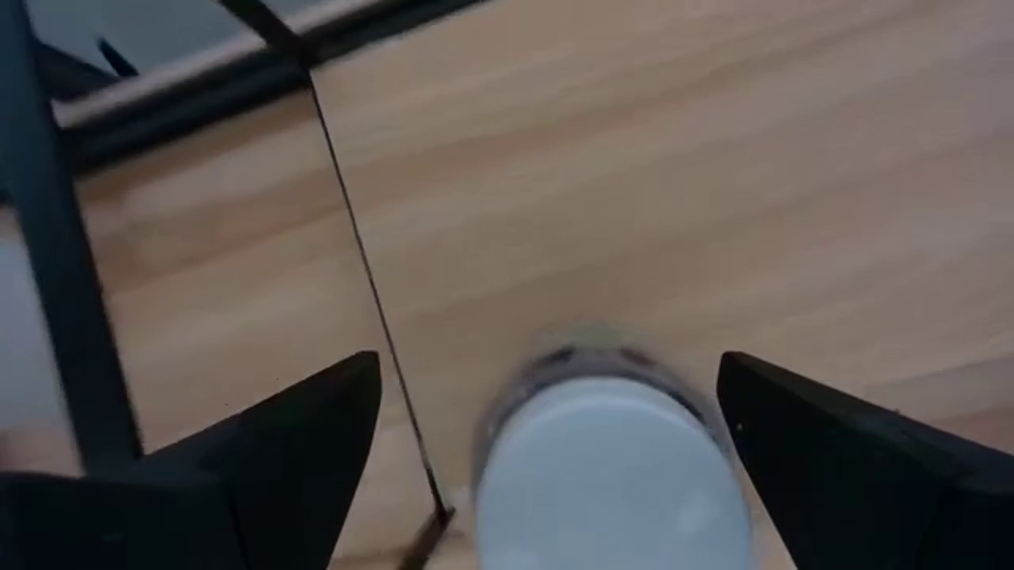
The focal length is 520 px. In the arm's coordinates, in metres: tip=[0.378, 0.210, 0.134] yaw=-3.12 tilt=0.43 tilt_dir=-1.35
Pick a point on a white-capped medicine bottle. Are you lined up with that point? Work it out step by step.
White-capped medicine bottle: at (610, 466)
Going straight down, the gripper lands at: (557, 379)
Offset right in the image ≈ 0.010 m
Offset up in the image ≈ -0.013 m
Image right, in the arm's axes = (cos(yaw), sin(yaw)) = (cos(-3.12), sin(-3.12)) = (-1.000, -0.022)
Image up, in the arm's axes = (-sin(yaw), cos(yaw)) = (0.022, -1.000)
Move = offset right × image right + offset up × image up = 0.010 × (-1.000, -0.022) + (-0.013) × (0.022, -1.000) = (-0.010, 0.013) m
Target = tip + move = (0.378, 0.210) + (-0.010, 0.013) = (0.368, 0.223) m
Distance to move = √((-0.010)² + 0.013²) = 0.016 m
Lined up (within 0.02 m)? 0.016 < 0.02, so yes
